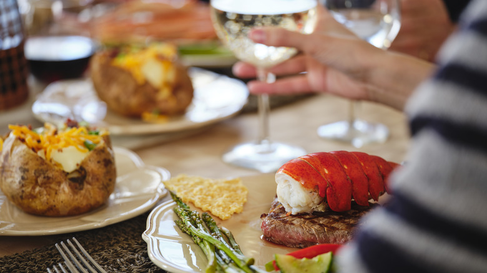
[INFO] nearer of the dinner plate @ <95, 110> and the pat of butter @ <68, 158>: pat of butter
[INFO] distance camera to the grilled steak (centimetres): 64.9
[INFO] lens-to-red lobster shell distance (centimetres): 69.2
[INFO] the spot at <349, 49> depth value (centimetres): 82.6
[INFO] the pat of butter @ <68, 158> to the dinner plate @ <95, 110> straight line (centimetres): 34.4
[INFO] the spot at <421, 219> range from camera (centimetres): 44.7
